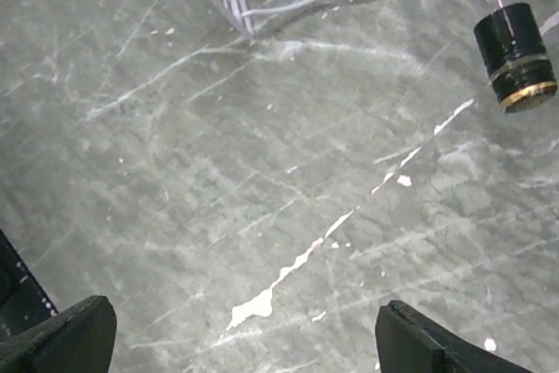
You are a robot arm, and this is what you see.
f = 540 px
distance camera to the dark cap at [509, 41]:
11 in
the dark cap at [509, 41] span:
2 in
